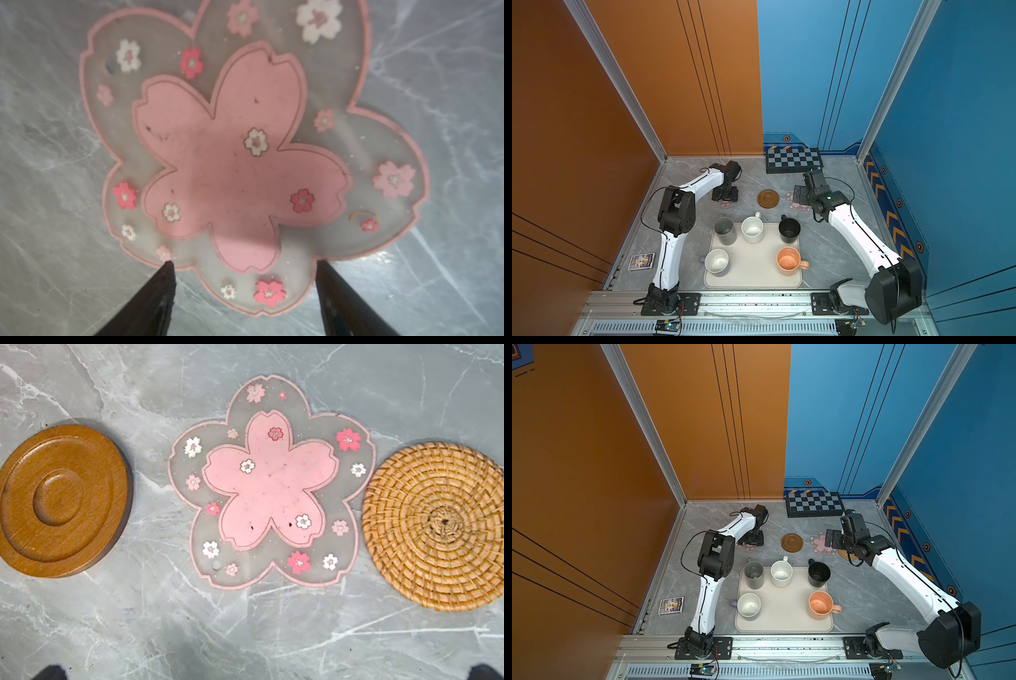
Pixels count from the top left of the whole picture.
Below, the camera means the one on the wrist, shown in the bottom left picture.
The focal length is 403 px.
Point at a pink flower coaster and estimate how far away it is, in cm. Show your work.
Position in the image: (271, 481)
Opposite edges: (172, 484), (368, 479)
Apparent size = sqrt((368 - 172)^2 + (484 - 479)^2) = 196 px
Real size: about 14.5 cm
Distance = focal length * real size / apparent size = 403 * 14.5 / 196 = 29.8 cm
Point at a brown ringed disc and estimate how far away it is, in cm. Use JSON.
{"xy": [59, 500], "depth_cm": 30.8}
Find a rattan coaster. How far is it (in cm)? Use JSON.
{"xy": [445, 525], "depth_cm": 27.4}
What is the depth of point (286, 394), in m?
0.316
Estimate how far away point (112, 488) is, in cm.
30.1
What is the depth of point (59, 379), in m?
0.343
